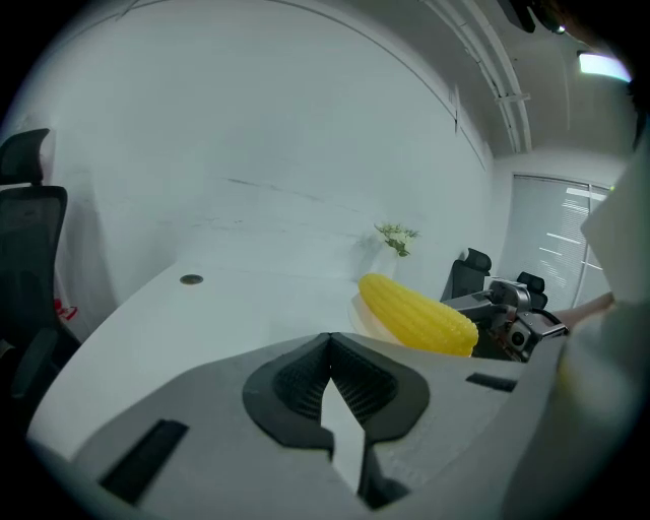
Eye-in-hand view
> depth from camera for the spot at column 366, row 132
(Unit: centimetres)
57.1 centimetres
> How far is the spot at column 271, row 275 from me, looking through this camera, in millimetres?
569 millimetres
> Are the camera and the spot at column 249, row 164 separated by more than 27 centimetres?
Yes
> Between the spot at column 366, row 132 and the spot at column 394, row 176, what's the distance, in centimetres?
25.8 centimetres
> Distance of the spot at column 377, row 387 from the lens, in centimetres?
6.1 centimetres
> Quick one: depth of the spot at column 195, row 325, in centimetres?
23.2 centimetres
